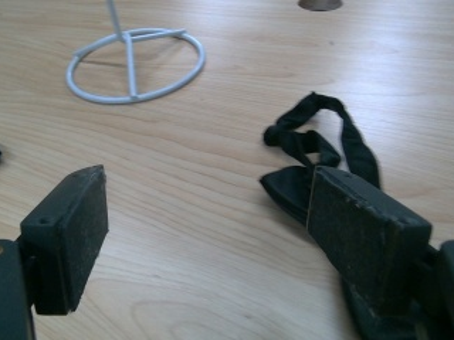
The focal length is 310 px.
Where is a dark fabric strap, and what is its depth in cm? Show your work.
Position in the image: (287, 182)
Edges: (265, 187), (359, 131)
Size in the image = √((359 − 265)² + (187 − 131)²) = 109 px
Physical size ≈ 6.5 cm
Distance = focal length × physical size / size in the image = 310 × 6.5 / 109 = 18.5 cm
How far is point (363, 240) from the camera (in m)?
0.075
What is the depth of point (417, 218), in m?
0.067
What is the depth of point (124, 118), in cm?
25.0
